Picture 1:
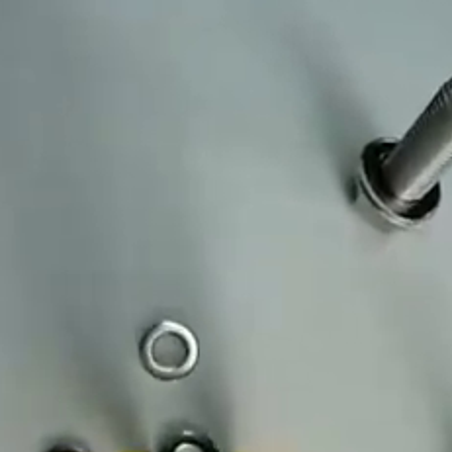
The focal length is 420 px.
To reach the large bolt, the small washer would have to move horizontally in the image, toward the right.
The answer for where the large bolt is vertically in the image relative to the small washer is up.
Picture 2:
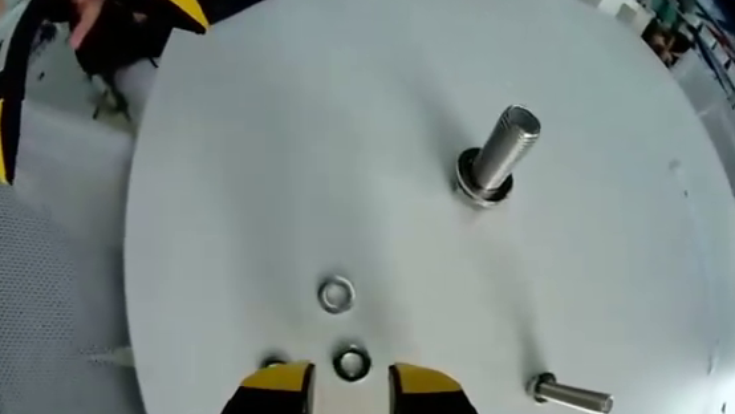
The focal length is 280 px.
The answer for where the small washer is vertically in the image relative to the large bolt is down.
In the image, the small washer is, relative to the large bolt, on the left.
